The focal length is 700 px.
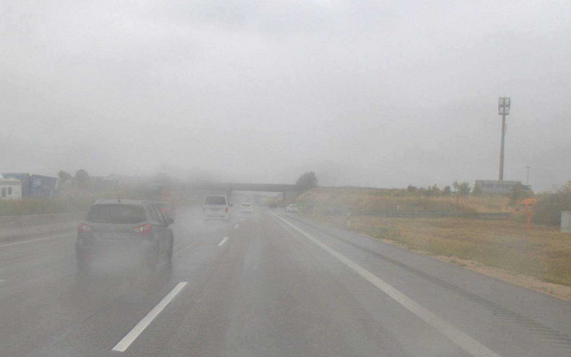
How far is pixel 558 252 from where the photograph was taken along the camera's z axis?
2281 centimetres

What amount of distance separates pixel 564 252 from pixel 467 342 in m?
16.2

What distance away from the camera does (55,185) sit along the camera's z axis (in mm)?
13090

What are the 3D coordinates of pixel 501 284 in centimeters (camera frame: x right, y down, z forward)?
(426, 198, 1372)

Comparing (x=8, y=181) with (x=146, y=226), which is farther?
(x=8, y=181)

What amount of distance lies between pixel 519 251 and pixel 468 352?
1862 centimetres

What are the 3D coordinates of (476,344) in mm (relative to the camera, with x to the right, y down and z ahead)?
(2076, 1716, 7543)

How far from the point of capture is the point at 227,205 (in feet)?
156

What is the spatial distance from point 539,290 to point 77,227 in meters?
8.58

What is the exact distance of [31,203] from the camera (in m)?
31.8

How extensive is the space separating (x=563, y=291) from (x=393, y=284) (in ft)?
10.3

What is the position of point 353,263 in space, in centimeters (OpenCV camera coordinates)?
(172, 206, 1767)

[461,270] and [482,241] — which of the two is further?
[482,241]

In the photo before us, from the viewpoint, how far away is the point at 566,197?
191ft

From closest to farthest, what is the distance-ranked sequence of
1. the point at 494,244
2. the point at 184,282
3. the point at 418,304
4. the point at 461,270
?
1. the point at 418,304
2. the point at 184,282
3. the point at 461,270
4. the point at 494,244

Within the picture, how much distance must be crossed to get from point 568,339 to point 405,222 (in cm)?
4601

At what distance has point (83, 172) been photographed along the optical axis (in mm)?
13269

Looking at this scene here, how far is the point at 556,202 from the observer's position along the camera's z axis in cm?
5947

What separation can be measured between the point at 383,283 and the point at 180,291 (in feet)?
12.9

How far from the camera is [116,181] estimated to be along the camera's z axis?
530 inches

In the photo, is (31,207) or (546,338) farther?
(31,207)

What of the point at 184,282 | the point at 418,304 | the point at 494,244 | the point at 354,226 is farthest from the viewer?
the point at 354,226

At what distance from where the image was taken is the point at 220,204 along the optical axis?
47.5 metres
